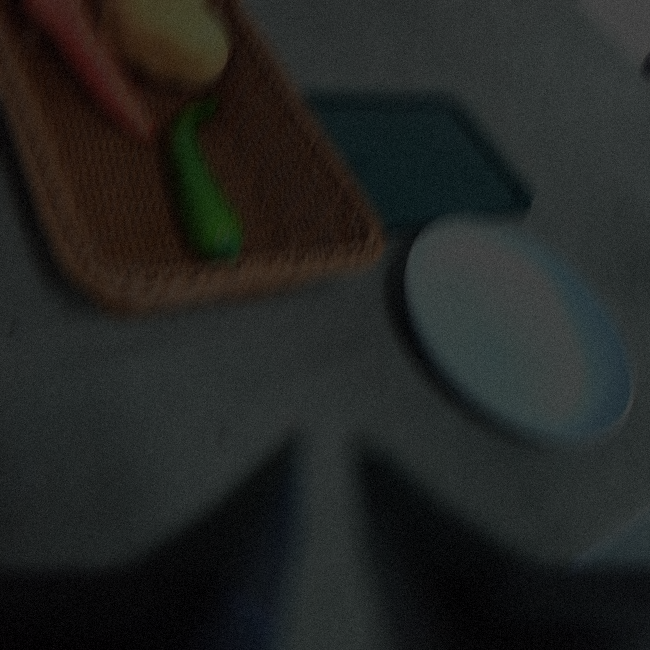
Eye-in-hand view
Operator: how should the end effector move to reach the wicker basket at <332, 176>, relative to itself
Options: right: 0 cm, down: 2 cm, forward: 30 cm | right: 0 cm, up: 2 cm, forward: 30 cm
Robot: right: 0 cm, up: 2 cm, forward: 30 cm
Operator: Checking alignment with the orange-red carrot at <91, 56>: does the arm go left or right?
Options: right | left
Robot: left
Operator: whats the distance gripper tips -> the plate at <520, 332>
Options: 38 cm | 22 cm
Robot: 38 cm
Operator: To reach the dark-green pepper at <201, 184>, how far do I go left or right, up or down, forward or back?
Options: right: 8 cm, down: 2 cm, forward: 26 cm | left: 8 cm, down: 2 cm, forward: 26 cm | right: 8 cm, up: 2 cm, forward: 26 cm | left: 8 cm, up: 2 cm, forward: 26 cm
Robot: left: 8 cm, up: 2 cm, forward: 26 cm
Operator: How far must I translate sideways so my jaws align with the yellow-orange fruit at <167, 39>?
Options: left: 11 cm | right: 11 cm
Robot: left: 11 cm
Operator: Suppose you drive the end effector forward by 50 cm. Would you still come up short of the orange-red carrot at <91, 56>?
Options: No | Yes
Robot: No
